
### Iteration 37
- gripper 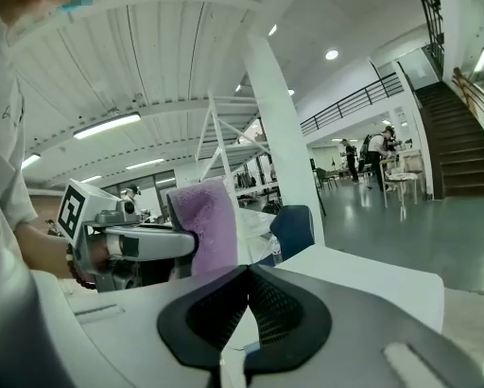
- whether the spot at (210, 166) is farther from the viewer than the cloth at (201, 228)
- yes
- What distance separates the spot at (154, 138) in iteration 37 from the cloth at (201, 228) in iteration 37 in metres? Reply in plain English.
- I'd say 3.82 metres.

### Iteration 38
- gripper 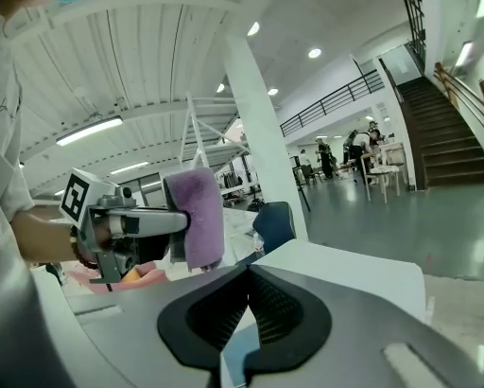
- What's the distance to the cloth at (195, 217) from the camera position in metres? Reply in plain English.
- It's about 0.17 metres away.
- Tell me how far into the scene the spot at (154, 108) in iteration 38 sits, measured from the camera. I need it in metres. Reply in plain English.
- Close to 1.96 metres.
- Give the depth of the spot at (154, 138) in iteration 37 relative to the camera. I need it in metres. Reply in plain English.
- 3.05 metres, roughly.
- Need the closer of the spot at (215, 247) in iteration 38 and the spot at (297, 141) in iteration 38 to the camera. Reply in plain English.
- That's the spot at (215, 247) in iteration 38.
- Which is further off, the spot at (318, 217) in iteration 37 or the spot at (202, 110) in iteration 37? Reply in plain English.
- The spot at (202, 110) in iteration 37 is further.
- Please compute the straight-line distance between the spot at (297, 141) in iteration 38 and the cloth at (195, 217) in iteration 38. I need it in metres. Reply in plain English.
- roughly 6.48 metres
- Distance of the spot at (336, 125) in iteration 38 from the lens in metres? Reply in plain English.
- Somewhere near 4.57 metres.
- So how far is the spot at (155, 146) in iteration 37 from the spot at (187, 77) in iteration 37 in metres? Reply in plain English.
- About 2.40 metres.
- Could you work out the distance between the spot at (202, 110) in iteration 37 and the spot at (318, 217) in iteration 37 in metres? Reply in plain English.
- I'd say 2.55 metres.
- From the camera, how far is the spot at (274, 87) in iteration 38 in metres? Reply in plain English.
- It's about 4.68 metres away.
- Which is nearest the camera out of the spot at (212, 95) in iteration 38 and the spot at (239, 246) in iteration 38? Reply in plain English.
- Looks like the spot at (239, 246) in iteration 38.
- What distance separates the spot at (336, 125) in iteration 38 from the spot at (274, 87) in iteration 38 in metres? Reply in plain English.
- I get 2.79 metres.
